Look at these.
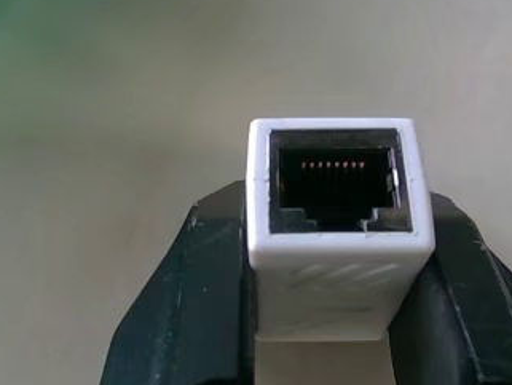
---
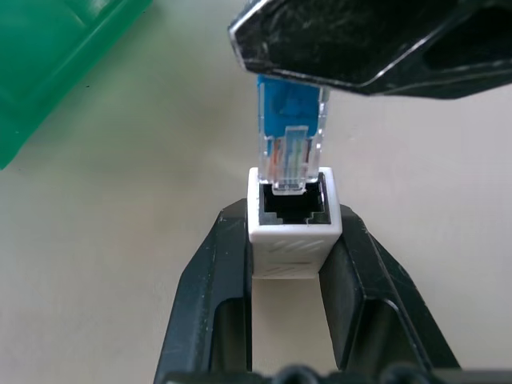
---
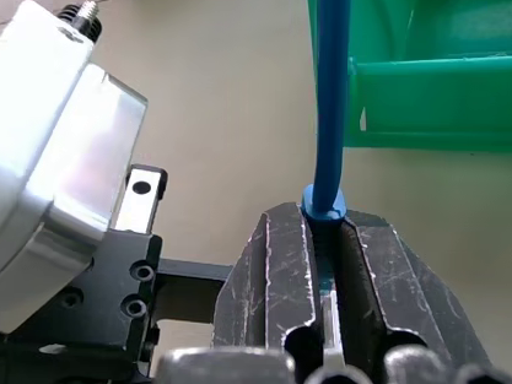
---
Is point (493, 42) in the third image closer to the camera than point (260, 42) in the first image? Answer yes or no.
No.
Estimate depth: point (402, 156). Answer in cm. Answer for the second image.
12.0 cm.
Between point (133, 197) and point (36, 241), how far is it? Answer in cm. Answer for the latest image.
6.8 cm.
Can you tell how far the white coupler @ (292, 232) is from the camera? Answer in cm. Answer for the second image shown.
7.0 cm.
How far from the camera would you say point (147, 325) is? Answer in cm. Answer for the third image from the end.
6.5 cm.
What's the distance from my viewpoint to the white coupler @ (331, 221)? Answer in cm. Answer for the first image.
7.6 cm.
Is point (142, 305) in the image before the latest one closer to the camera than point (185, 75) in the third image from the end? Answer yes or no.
Yes.
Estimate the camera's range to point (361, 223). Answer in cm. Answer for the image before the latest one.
7.5 cm.
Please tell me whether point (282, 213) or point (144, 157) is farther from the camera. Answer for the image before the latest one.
Point (144, 157).
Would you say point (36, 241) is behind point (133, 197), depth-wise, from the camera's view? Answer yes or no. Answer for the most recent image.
No.
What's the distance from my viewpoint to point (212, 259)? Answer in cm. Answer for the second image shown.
6.6 cm.
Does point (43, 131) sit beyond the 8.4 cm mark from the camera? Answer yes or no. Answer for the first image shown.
Yes.
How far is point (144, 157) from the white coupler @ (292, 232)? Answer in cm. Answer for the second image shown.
6.0 cm.
